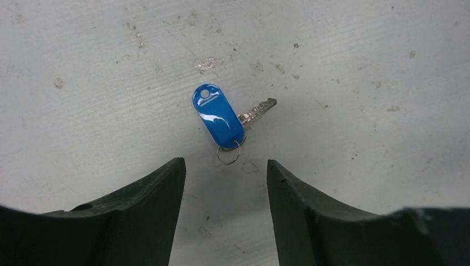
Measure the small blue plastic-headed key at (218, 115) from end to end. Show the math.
Actual size ~ 4.9 cm
Opposite edges: (200, 86), (237, 146)
Apparent size = sqrt((237 - 200)**2 + (146 - 86)**2) = 70 px
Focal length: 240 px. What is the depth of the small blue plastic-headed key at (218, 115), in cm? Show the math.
Depth = focal length * actual size / apparent size = 240 * 4.9 / 70 = 16.8 cm
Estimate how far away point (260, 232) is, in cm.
18.2
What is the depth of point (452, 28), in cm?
18.7
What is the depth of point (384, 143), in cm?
18.8
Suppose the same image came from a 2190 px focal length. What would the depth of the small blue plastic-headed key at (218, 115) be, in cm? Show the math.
Depth = focal length * actual size / apparent size = 2190 * 4.9 / 70 = 153.3 cm
